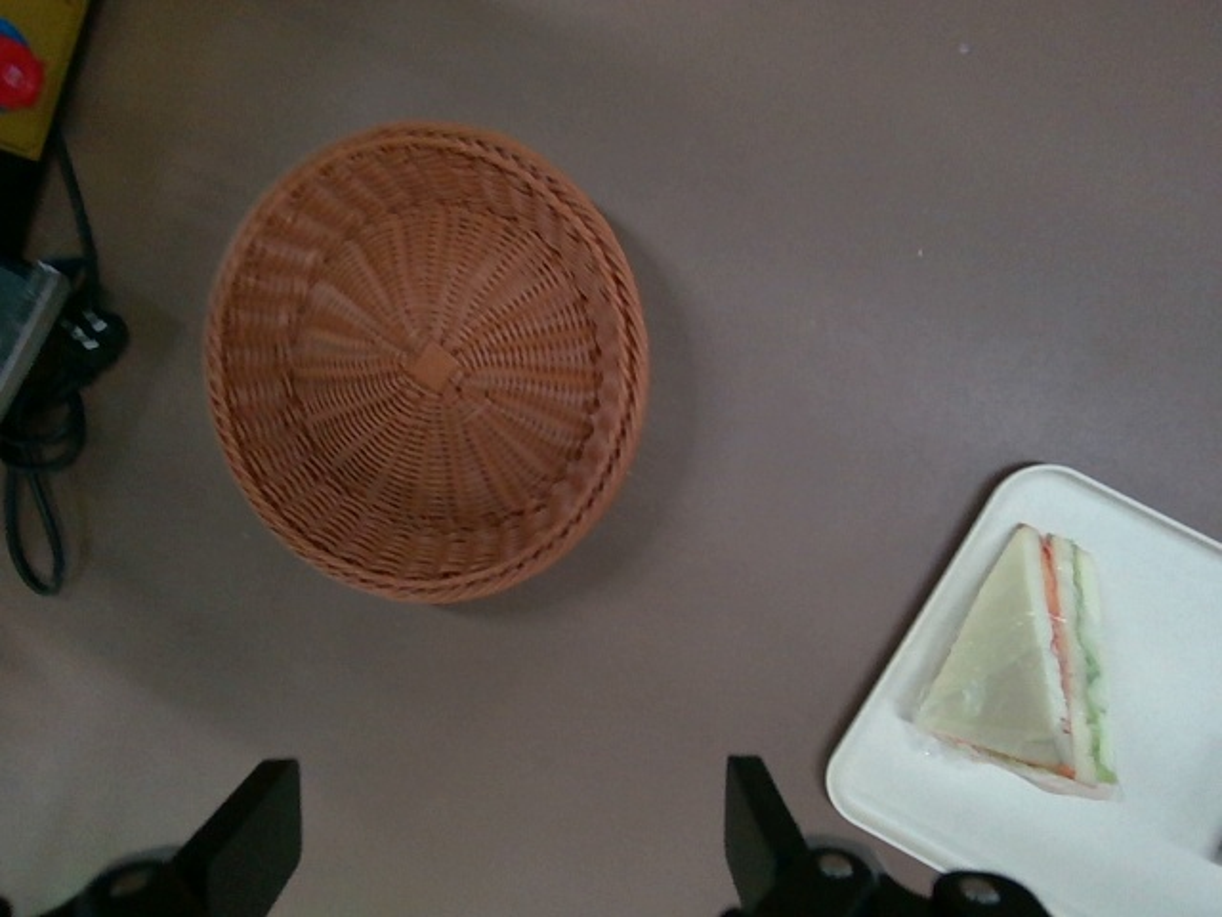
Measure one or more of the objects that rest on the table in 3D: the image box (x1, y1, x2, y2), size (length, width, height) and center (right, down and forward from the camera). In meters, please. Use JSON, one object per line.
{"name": "brown wicker basket", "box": [206, 124, 647, 602], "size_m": [0.281, 0.279, 0.056], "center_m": [-0.115, -0.056, 0.481]}

